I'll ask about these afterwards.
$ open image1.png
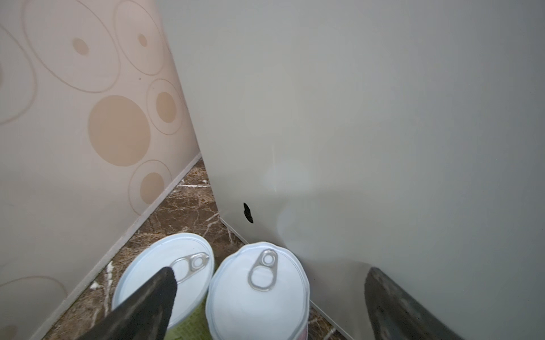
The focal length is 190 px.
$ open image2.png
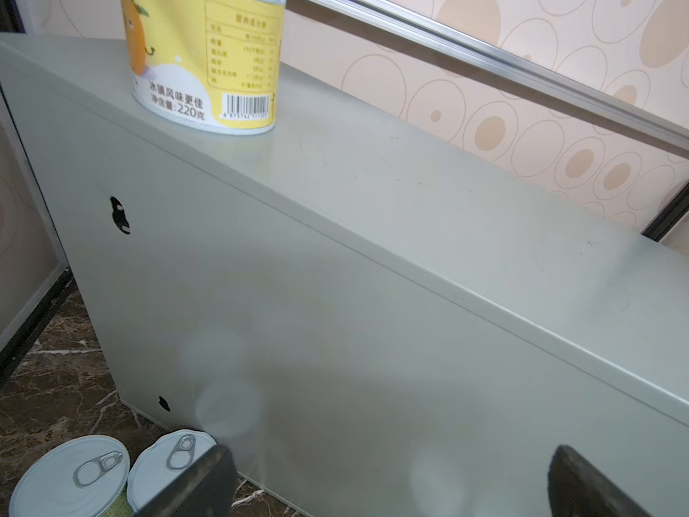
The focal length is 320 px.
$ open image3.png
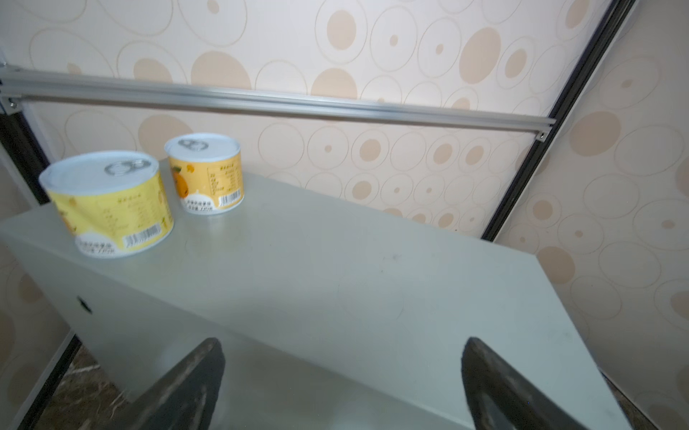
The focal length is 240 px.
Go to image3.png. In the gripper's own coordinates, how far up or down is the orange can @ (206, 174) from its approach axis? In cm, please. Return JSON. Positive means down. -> {"down_cm": -0.9}
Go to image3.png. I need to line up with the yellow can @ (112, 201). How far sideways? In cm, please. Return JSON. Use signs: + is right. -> {"right_cm": -17.9}
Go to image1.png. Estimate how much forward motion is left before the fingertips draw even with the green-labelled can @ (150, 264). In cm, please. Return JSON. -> {"answer_cm": 5.1}
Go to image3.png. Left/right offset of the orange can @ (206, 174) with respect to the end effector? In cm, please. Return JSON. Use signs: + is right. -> {"right_cm": -13.9}
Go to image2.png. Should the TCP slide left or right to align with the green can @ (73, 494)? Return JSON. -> {"answer": "left"}
